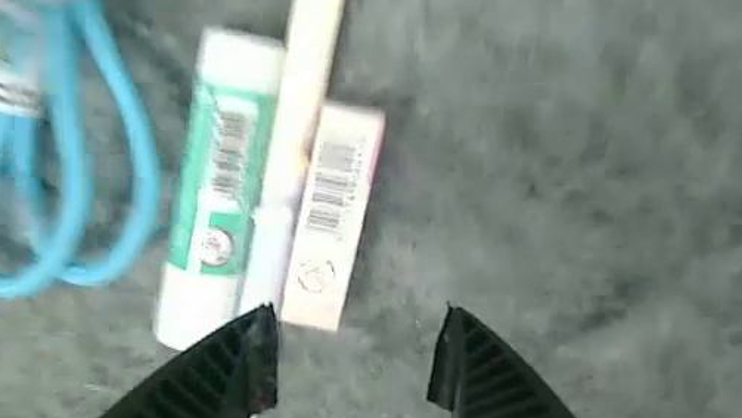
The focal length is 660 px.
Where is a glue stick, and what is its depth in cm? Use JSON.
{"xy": [238, 65], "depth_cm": 15.7}
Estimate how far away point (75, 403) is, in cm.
19.3
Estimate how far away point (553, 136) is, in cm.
18.0
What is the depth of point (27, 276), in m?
0.179
